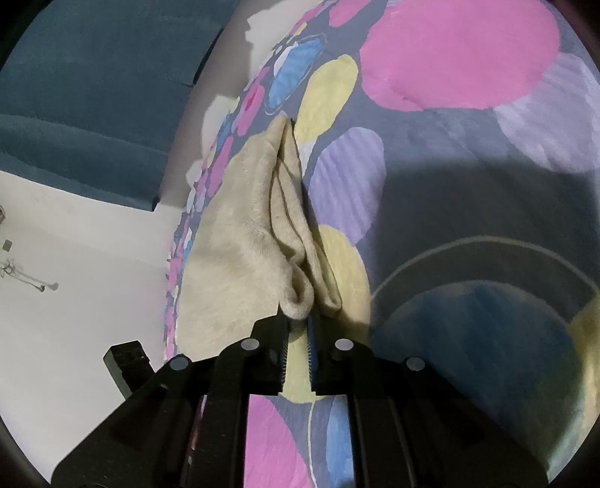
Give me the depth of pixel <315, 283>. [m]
0.120 m

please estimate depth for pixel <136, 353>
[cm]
21.3 cm

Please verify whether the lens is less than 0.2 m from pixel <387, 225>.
yep

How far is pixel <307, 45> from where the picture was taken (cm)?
27.5 cm

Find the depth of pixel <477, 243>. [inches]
2.4 in

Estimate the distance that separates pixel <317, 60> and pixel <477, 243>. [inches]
11.3 in

